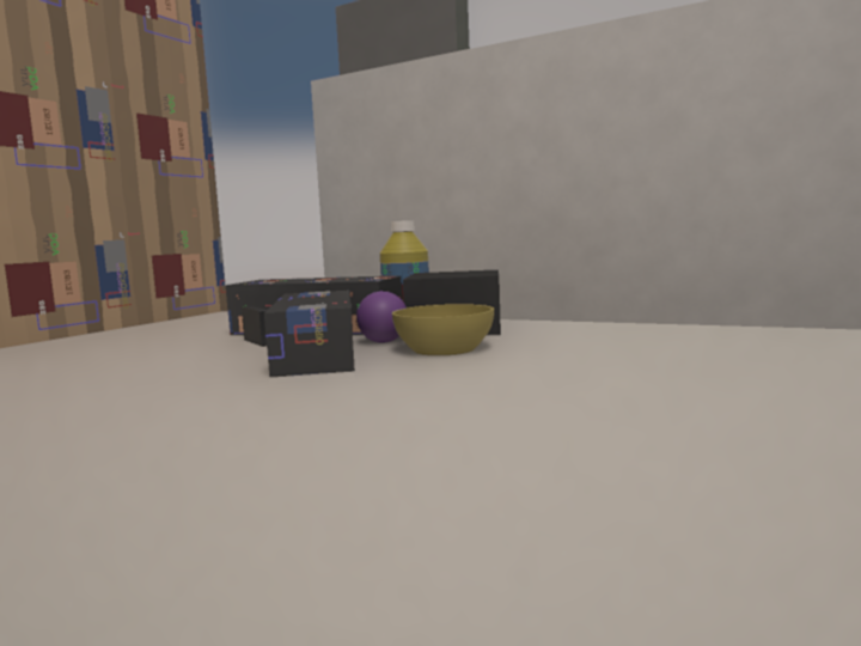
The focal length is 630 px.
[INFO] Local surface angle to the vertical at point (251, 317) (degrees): 0
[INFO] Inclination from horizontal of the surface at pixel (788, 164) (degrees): 90
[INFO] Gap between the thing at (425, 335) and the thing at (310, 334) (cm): 4
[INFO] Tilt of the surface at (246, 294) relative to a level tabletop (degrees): 90
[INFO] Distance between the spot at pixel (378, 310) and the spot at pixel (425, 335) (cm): 9
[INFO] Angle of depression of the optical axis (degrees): 8
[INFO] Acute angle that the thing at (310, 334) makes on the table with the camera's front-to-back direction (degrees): 7
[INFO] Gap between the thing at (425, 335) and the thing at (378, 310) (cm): 1
